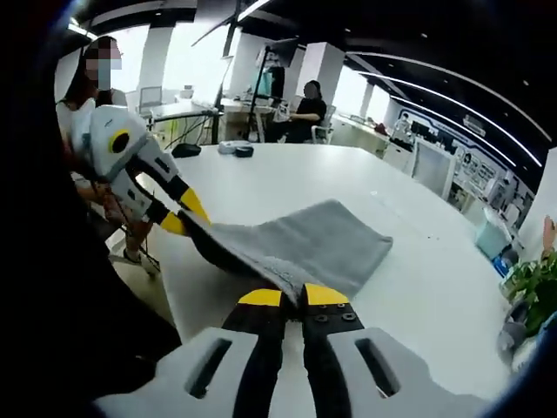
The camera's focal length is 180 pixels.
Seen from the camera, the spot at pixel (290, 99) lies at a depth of 167.7 in.
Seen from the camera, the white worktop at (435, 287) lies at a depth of 10.2 in.
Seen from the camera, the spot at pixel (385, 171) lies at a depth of 32.9 in.
